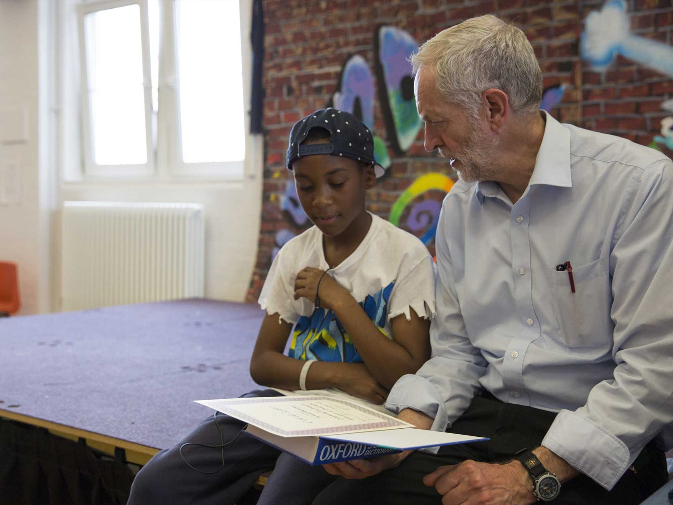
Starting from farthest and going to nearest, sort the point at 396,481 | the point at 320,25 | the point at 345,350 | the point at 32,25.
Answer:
1. the point at 32,25
2. the point at 320,25
3. the point at 345,350
4. the point at 396,481

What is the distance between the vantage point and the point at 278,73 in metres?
4.41

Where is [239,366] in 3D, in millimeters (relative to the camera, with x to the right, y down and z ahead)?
(-395, 464, 2794)

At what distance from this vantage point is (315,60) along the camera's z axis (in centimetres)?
425

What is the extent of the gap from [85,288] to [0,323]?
5.19 ft

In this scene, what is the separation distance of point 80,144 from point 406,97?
3064mm

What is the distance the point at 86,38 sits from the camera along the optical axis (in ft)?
17.8

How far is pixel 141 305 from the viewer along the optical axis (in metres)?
4.42

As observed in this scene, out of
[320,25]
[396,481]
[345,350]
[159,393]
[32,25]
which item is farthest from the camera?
[32,25]

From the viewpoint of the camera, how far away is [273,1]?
441cm

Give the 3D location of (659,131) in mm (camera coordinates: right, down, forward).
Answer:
(1494, -561, 3179)

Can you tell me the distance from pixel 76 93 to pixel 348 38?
8.68 ft

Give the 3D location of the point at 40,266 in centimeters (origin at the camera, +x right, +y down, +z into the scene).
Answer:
(-240, 12, 554)

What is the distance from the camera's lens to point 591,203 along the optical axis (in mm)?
1275

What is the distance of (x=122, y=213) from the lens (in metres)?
4.98

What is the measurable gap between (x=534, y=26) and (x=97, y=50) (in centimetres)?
358

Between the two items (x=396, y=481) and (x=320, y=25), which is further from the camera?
(x=320, y=25)

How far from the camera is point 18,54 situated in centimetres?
551

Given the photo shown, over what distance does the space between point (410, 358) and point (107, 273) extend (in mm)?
4104

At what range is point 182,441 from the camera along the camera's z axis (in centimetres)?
147

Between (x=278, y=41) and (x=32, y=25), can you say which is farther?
(x=32, y=25)

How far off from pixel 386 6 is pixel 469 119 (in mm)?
2867

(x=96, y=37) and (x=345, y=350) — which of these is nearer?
(x=345, y=350)
